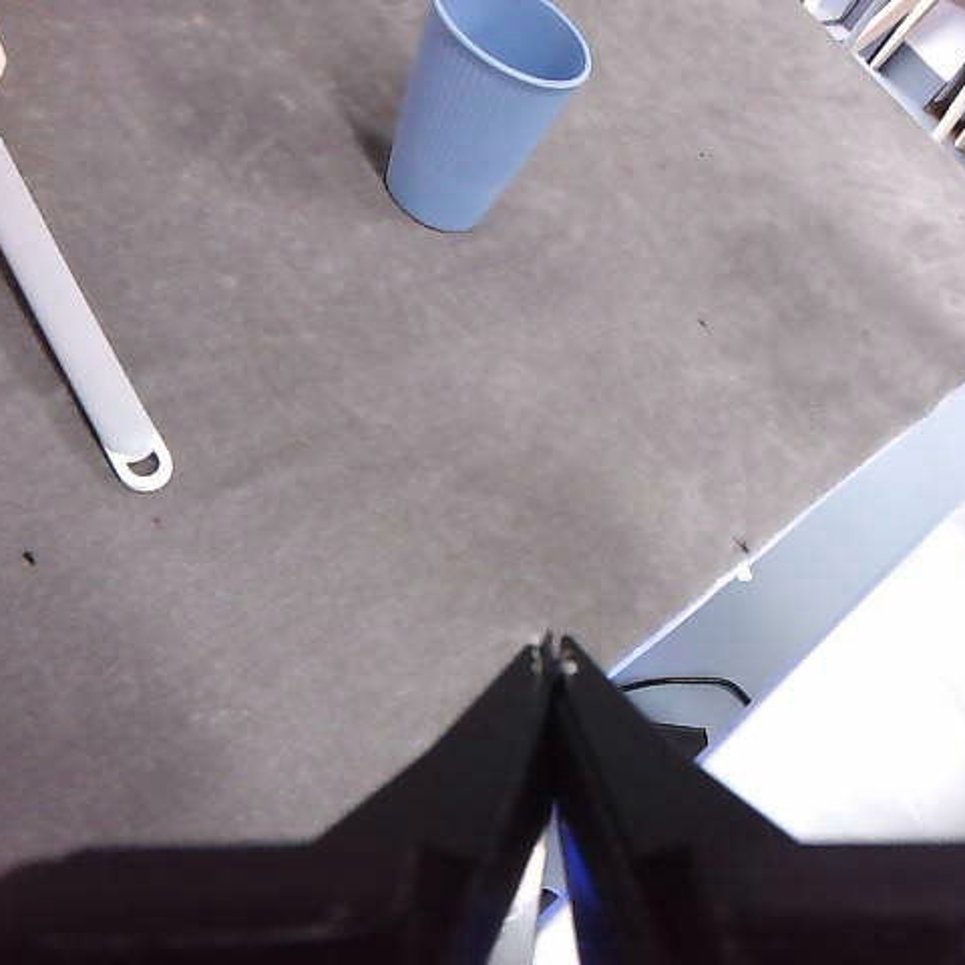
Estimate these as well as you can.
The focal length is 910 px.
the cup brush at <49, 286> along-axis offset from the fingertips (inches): 9.3
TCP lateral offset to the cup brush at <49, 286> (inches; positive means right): -7.5
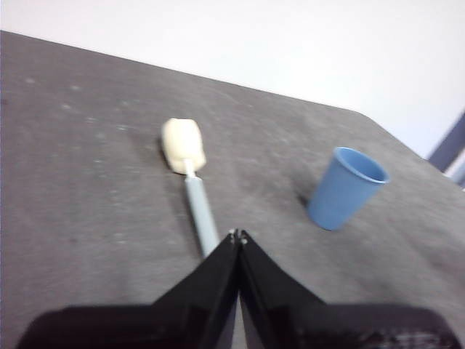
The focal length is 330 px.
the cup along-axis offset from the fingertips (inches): 12.0
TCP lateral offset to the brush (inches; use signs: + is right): -2.4
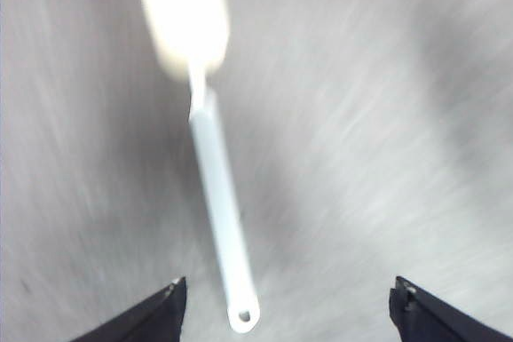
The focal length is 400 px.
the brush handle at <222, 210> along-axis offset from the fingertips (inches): 6.0
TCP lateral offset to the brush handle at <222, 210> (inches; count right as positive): -1.9
